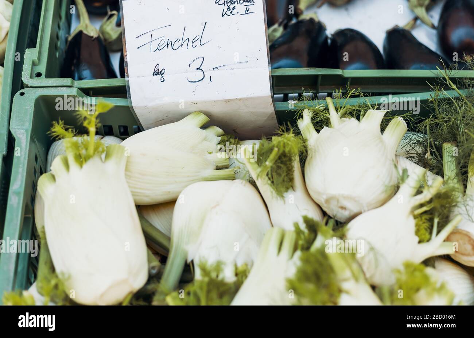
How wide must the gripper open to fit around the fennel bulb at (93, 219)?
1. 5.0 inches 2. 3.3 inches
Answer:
2
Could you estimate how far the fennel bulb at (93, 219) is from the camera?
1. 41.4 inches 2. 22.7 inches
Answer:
2
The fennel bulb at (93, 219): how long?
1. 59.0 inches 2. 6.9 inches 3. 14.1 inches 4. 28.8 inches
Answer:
2
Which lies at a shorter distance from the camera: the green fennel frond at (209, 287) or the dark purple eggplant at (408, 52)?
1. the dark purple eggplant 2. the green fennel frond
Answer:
2
